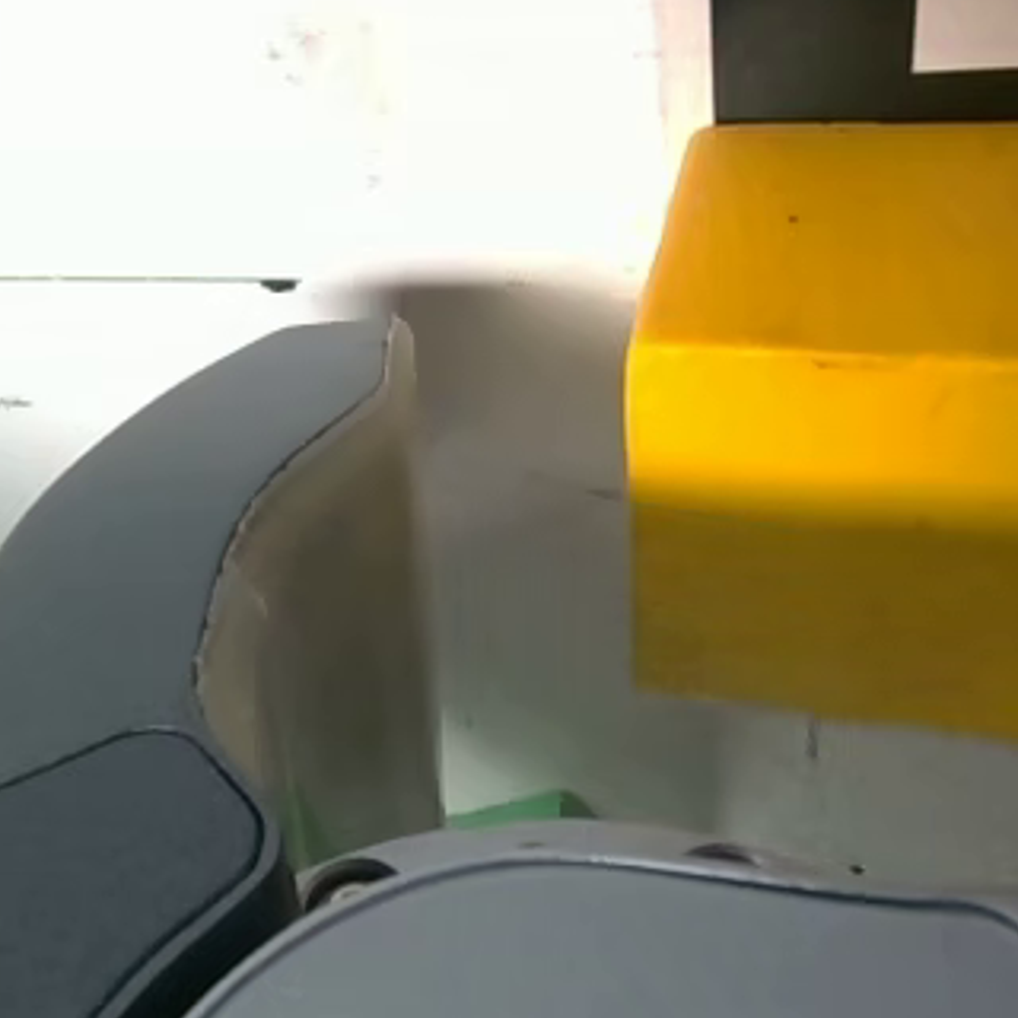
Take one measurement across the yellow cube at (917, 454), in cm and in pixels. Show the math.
Actual span ≈ 5.4 cm
Edge pixels: (917, 125), (917, 723)
Apparent span = 723 - 125 = 598 px
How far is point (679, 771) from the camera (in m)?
0.185
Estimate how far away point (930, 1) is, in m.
0.110
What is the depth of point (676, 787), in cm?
18.8
